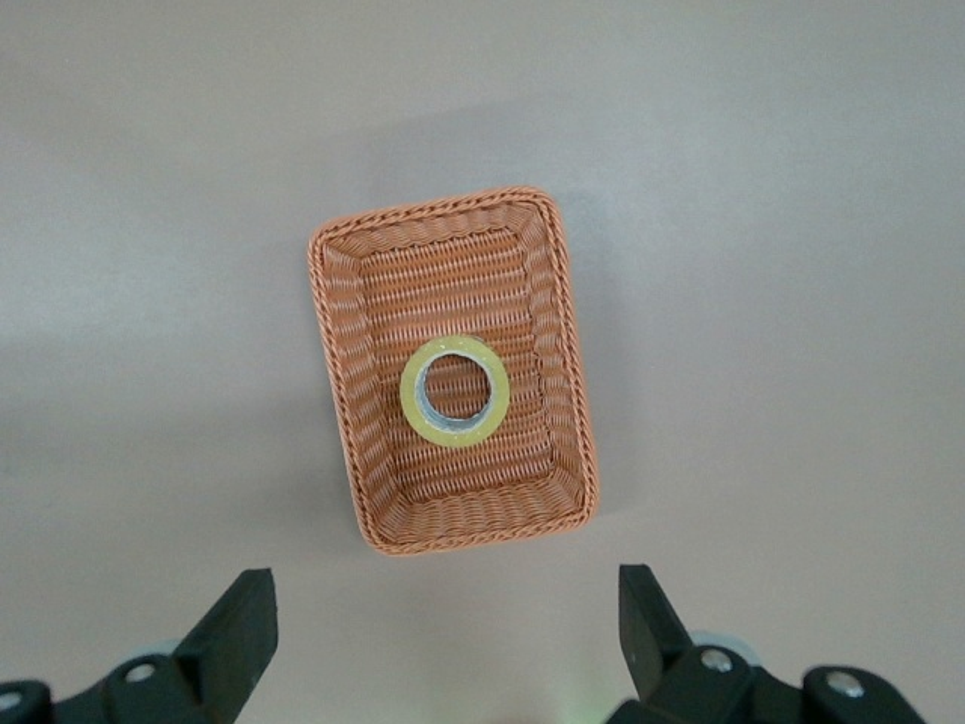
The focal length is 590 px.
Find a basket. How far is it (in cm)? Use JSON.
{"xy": [566, 347], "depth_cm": 56.5}
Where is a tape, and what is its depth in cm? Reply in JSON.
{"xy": [409, 392], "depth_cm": 58.1}
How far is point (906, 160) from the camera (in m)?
0.585
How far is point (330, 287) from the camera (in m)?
0.575
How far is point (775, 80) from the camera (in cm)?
57.9
